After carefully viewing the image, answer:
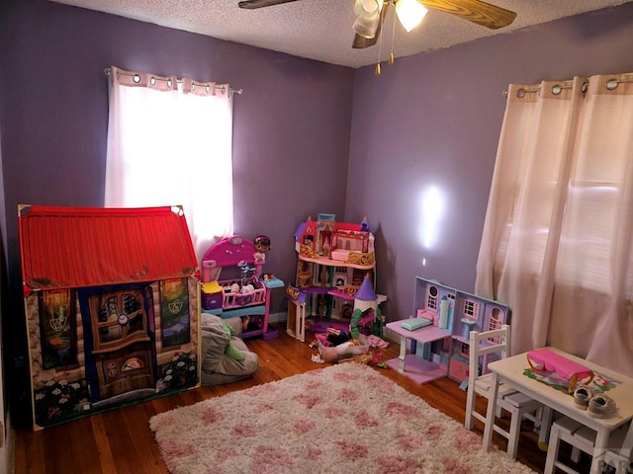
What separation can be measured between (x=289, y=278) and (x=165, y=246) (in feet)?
5.01

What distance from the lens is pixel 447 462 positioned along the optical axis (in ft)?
6.98

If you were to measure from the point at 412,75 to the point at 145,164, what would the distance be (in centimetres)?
215

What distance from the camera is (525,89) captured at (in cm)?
254

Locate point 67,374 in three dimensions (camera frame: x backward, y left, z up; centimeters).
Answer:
(-227, 135, -75)

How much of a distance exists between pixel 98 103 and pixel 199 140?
70 cm

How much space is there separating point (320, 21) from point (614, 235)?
2.09 m

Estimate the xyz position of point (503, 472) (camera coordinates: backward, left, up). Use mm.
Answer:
(-2074, -931, -1172)

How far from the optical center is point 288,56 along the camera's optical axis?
353 cm

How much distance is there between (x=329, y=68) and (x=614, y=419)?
3251 millimetres

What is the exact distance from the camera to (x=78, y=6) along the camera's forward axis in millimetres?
2621

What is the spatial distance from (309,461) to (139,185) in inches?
83.4

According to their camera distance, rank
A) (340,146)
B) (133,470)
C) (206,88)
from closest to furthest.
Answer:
(133,470), (206,88), (340,146)

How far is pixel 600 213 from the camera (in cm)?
223

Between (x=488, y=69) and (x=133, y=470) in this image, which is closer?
(x=133, y=470)

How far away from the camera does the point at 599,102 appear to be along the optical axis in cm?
220

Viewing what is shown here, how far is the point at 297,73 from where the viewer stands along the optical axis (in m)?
3.61

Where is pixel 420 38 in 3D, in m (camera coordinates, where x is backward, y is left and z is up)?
(-2.88, -0.72, 1.38)

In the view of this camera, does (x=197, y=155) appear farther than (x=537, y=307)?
Yes

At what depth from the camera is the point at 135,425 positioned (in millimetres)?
2340

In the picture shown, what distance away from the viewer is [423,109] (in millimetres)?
3258

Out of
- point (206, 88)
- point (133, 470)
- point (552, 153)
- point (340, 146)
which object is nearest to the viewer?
point (133, 470)

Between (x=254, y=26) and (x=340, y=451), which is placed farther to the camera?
(x=254, y=26)
